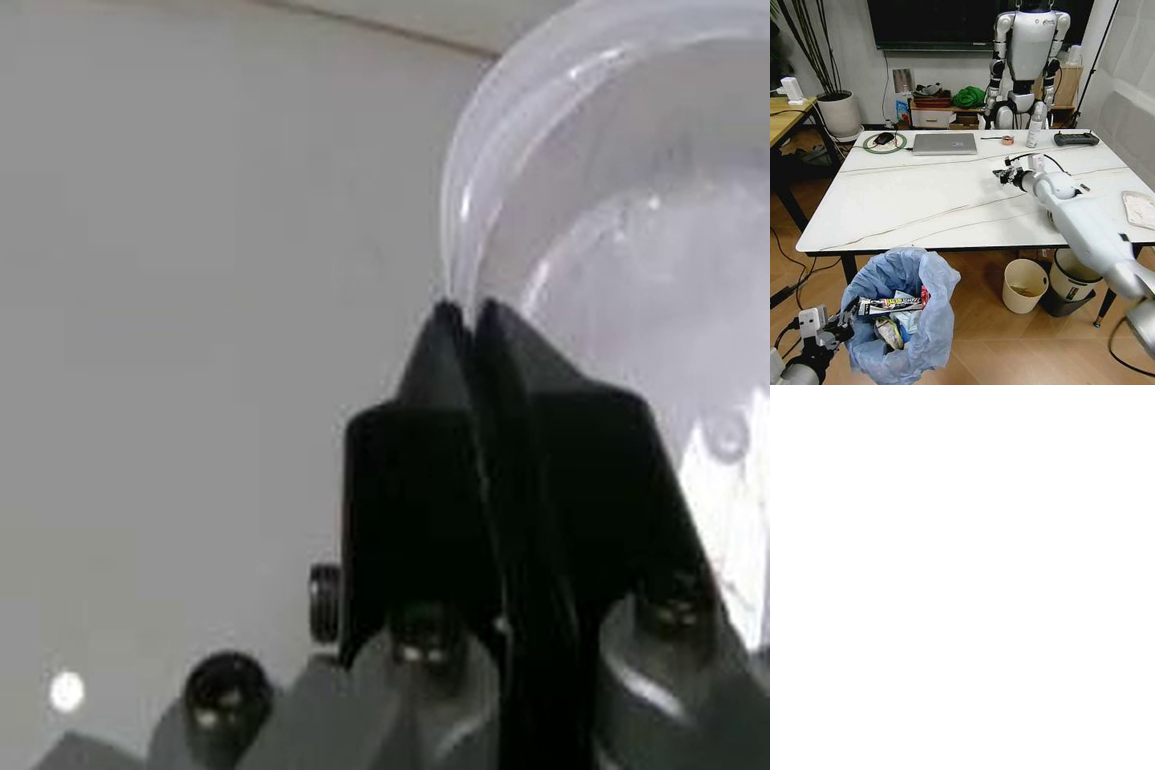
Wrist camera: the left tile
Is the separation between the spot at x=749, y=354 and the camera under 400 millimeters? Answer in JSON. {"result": true}
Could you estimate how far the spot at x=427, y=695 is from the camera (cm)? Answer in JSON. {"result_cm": 9}
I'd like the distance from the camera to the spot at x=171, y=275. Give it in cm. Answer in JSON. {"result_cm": 34}
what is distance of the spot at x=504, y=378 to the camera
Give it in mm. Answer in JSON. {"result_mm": 131}
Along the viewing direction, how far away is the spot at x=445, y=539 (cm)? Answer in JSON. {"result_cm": 11}
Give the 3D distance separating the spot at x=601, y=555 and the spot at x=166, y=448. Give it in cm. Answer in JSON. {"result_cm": 21}
